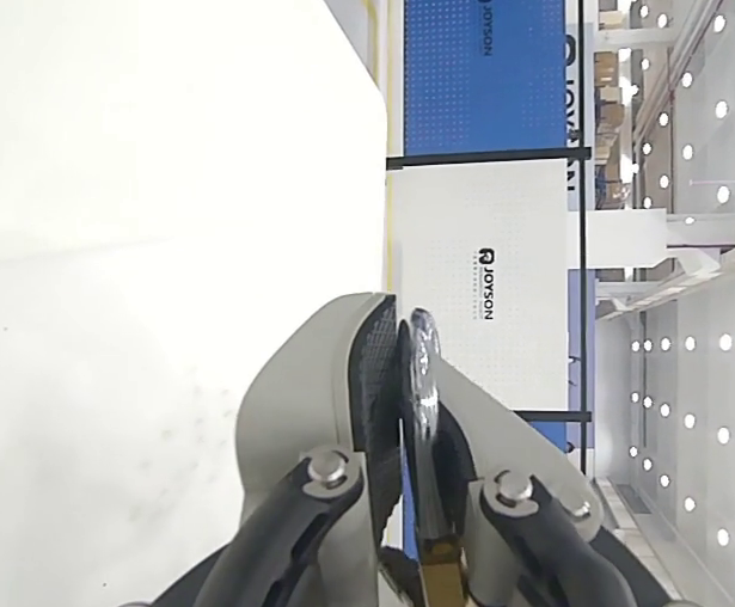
sensor-to-pixel 170,447 distance - 1.0ft.
pixel 565,339 distance to camera - 9.5ft.
pixel 120,79 z distance from camera - 0.9ft.
true distance pixel 565,339 to pixel 170,447 - 9.3ft.
distance from pixel 120,79 to pixel 623,86 - 29.2ft.
pixel 694,105 distance from viewpoint - 24.1ft.
